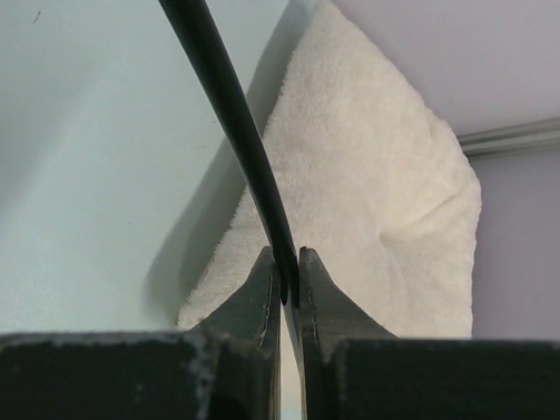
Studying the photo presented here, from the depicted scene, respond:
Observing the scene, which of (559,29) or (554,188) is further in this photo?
(554,188)

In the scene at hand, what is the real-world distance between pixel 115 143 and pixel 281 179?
5.06 inches

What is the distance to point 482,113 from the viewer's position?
0.60 meters

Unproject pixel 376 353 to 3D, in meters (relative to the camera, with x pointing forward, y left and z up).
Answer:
(0.034, -0.008, -0.011)

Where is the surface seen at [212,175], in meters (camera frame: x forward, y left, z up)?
(0.385, 0.059, 0.030)

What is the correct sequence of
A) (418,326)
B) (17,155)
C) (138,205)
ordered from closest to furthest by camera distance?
(17,155) → (138,205) → (418,326)

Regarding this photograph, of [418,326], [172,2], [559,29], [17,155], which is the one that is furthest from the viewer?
[559,29]

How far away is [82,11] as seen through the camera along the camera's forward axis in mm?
321

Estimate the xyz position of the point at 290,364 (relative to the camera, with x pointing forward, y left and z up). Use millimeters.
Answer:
(78, -2, -28)

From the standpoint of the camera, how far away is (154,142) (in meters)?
0.35

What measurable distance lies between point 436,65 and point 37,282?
502 mm

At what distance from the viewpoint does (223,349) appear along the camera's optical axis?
0.04 meters

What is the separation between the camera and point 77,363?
3.5cm

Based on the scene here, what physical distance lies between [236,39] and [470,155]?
0.41 metres

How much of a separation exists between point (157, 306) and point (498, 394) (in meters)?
0.34

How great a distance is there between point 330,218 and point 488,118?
0.40 metres

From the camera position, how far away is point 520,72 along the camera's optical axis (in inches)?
20.28

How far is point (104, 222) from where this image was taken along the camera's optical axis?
0.32 meters

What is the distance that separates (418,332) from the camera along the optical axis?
1.271 feet

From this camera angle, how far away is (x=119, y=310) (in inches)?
12.80

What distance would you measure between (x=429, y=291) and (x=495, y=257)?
0.18 m

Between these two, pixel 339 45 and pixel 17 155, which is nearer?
pixel 17 155

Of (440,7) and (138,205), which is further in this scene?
(440,7)
